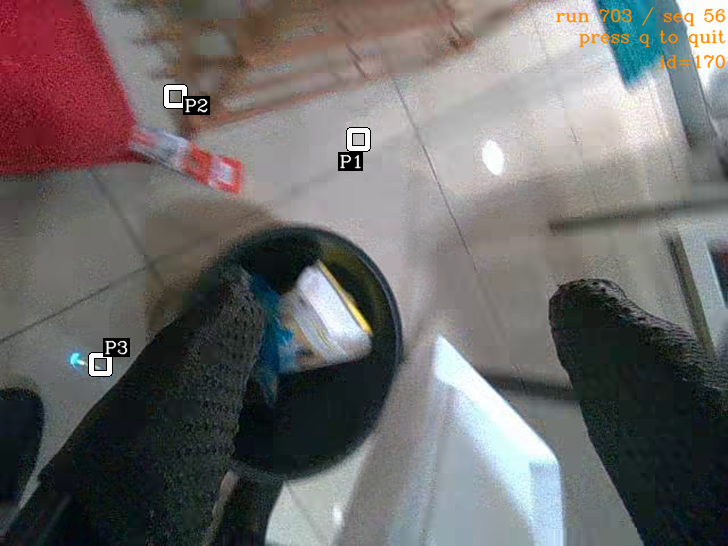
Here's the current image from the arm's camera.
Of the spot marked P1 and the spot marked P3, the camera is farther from the spot marked P1.
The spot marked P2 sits 632 millimetres from the camera.
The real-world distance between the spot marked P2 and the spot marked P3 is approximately 369 millimetres.
